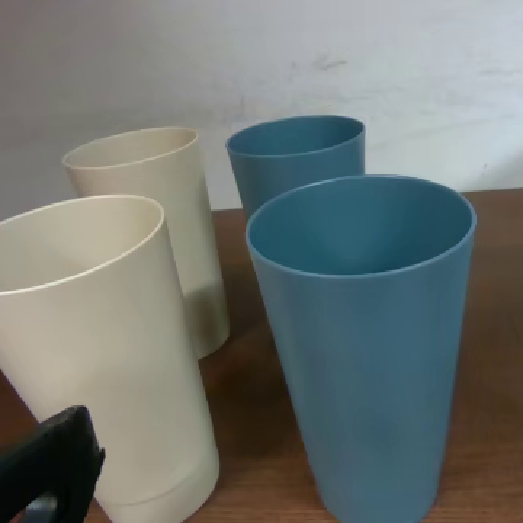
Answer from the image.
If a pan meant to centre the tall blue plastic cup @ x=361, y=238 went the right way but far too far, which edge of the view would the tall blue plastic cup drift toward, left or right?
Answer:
Left
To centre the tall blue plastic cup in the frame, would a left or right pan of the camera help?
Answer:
Right
